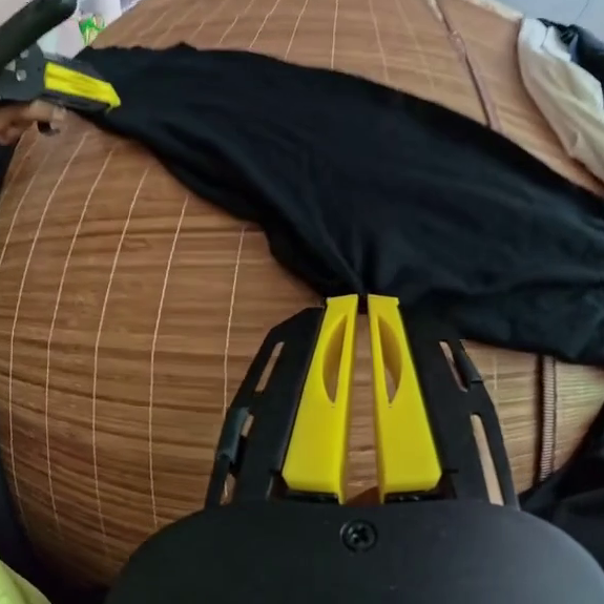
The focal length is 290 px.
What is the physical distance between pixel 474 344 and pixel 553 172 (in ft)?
0.89

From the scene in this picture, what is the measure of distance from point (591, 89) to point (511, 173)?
0.34 meters

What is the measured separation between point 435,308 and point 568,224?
218 mm

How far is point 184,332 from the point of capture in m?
0.26

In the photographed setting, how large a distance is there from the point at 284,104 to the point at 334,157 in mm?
116

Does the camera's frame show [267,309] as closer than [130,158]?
Yes

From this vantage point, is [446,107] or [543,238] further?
[446,107]

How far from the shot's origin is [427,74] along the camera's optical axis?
376 mm

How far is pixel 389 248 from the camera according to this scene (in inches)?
10.01

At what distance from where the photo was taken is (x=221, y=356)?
250 millimetres

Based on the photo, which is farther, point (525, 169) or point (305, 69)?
point (305, 69)

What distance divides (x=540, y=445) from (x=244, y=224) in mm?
369

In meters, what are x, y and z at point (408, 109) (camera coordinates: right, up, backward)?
(0.125, 0.254, -0.320)

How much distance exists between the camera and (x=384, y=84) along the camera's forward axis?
1.097 feet

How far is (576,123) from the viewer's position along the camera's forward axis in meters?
0.29

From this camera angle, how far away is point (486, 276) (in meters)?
0.24

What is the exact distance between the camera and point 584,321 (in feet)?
0.68

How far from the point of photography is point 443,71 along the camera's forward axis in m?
0.38

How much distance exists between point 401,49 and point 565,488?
71.0 cm

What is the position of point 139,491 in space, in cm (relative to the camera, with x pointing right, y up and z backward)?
(-15.9, -16.5, -21.9)

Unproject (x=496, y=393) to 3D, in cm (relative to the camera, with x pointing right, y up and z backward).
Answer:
(17.3, -8.4, -21.8)
